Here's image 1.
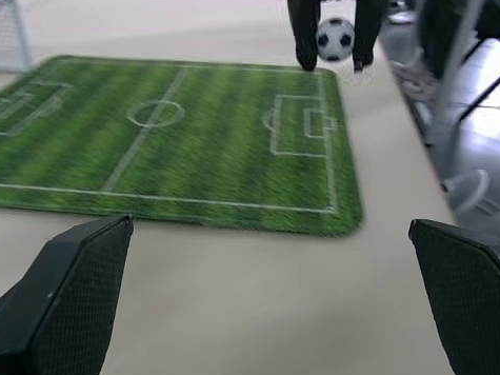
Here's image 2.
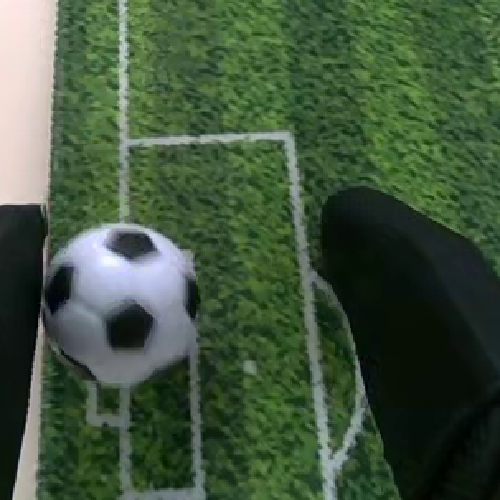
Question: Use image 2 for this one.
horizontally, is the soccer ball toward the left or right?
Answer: left

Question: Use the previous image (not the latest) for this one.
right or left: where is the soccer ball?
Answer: right

